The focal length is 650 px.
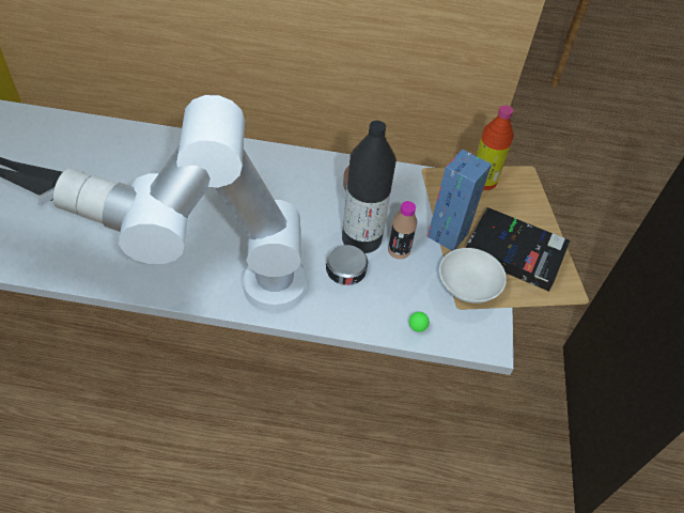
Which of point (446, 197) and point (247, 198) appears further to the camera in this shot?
point (446, 197)

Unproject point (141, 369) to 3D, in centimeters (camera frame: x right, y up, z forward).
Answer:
(-59.3, -33.4, 193.7)

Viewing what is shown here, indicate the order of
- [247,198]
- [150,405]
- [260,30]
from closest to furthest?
[247,198] < [260,30] < [150,405]

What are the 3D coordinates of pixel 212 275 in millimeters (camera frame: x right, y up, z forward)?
(-264, -38, 1329)

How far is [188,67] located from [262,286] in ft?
2.90

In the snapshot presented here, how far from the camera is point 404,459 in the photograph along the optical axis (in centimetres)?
181.9

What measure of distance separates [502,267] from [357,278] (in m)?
0.30

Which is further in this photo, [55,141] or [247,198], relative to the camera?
[55,141]

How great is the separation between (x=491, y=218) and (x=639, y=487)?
95.6 centimetres

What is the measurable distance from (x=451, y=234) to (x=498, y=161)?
0.22 metres

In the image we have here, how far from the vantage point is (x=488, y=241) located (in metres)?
1.40

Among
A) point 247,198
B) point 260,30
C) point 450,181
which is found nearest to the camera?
point 247,198

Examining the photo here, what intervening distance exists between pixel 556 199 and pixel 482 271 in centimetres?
127.8

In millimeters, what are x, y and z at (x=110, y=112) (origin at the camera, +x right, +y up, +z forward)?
(-719, 447, 2034)

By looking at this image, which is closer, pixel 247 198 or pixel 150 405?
pixel 247 198

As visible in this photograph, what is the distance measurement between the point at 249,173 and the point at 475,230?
57.1cm

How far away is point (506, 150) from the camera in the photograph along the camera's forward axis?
144.7 cm

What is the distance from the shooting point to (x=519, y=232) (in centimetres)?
141.7

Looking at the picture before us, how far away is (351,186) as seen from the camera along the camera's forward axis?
4.154 ft

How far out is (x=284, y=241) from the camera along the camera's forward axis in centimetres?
114.4

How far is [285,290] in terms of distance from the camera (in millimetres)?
1275

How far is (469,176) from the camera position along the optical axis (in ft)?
4.12

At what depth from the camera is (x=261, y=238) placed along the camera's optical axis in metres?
1.15
